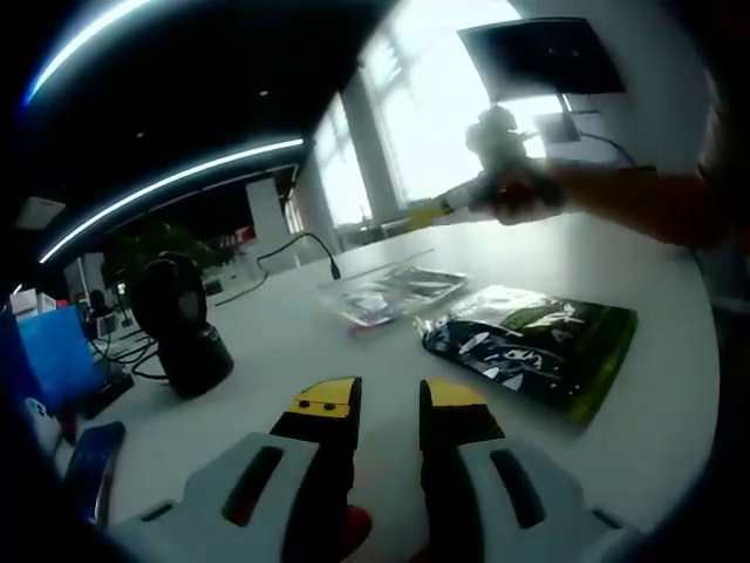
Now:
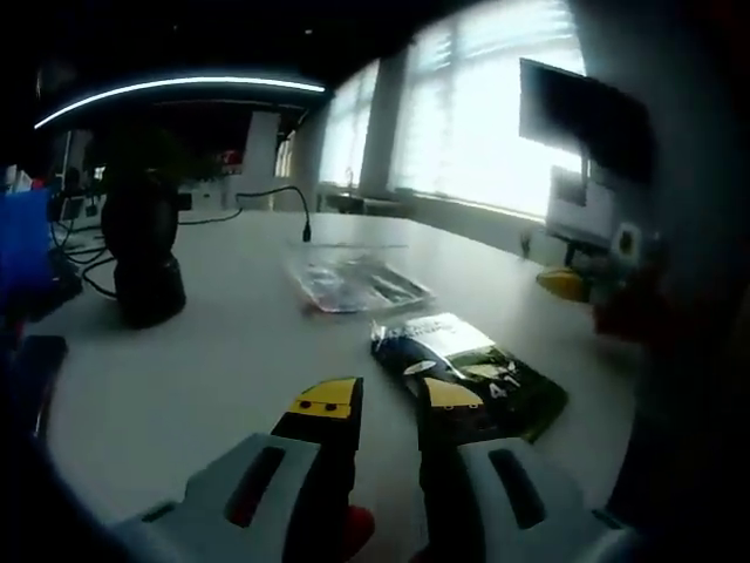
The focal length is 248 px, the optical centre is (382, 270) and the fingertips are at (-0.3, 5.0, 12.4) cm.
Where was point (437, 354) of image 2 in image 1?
[489, 324]
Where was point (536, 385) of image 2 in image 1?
[600, 315]
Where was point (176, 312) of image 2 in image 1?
[226, 374]
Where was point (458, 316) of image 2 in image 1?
[502, 284]
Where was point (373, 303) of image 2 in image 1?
[412, 305]
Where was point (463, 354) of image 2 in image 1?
[516, 315]
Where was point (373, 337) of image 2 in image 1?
[420, 332]
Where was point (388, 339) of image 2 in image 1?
[436, 329]
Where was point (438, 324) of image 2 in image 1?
[483, 298]
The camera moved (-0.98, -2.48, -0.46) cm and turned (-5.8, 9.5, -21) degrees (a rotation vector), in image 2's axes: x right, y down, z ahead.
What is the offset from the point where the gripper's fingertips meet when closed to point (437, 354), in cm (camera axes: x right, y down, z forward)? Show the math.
Same point in image 1: (489, 324)
Lens distortion: small
Corrected for the turn = (489, 324) rotated by (5.8, -9.5, 21) degrees = (422, 322)
Parallax in y = 322 - 354 = -32 px
Pixels from centre = 322 - 270 = 52 px
Depth = (focal length * move down - pixels from centre * move ahead) / parallax = (248 * (-2.48) - 52 * (-0.46)) / (-32) = (-615.04 - (-23.92)) / (-32) = -591.12 / (-32) = 18.5 cm
Right of the camera ~ 4.4 cm
Down from the camera ~ 6.7 cm
Offset = (right, down, depth) - fingertips = (4.4, 6.7, 18.5) - (-0.3, 5.0, 12.4) = (4.7, 1.7, 6.1) cm
Between the fingers? no
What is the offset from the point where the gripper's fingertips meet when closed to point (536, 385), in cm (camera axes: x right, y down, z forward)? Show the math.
Same point in image 1: (600, 315)
Lens distortion: too large to triangulate
Depth by eye ~ 15.5 cm
Right of the camera ~ 12.4 cm
Down from the camera ~ 9.2 cm
Offset = (right, down, depth) - fingertips = (12.4, 9.2, 15.5) - (-0.3, 5.0, 12.4) = (12.7, 4.2, 3.1) cm
Between the fingers? no
